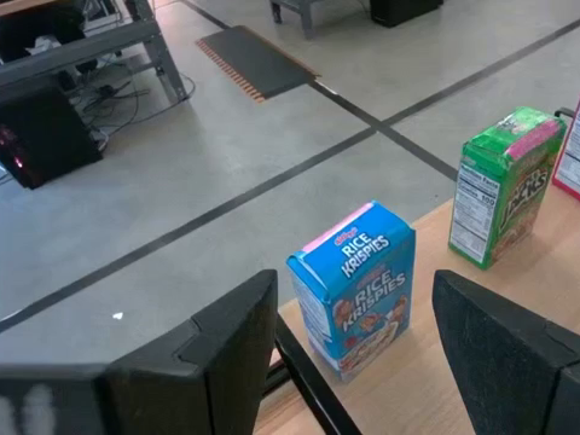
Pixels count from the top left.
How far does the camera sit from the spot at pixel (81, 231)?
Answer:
approximately 211.3cm
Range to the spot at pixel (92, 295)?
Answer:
approximately 178.6cm
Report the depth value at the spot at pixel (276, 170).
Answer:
approximately 215.4cm
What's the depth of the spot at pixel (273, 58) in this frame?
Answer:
approximately 312.7cm
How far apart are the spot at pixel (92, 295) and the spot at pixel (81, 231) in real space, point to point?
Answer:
approximately 47.3cm
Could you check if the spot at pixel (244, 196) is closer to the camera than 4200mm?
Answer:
yes
